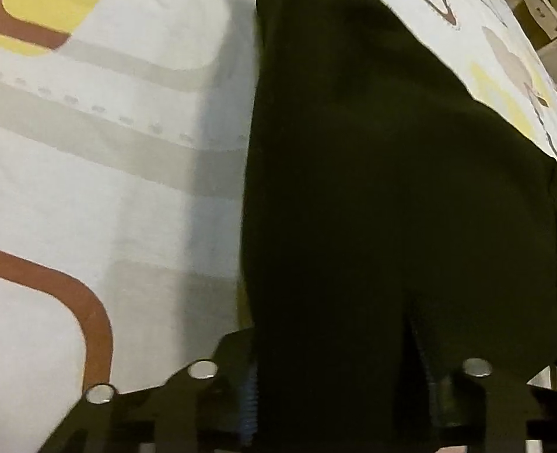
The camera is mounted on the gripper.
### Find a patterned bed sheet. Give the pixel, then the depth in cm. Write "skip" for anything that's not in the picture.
(45, 147), 11.0 cm

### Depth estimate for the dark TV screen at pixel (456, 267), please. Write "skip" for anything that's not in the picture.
skip

